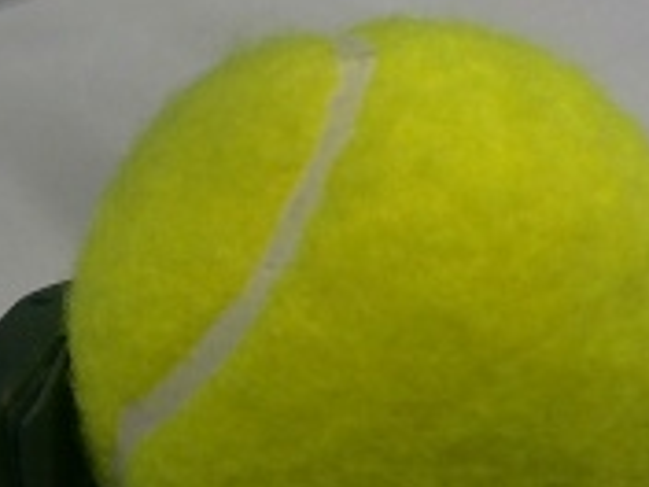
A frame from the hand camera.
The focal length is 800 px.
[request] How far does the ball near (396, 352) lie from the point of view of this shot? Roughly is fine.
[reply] 0.05 m
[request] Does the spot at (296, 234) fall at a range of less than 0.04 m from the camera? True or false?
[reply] false
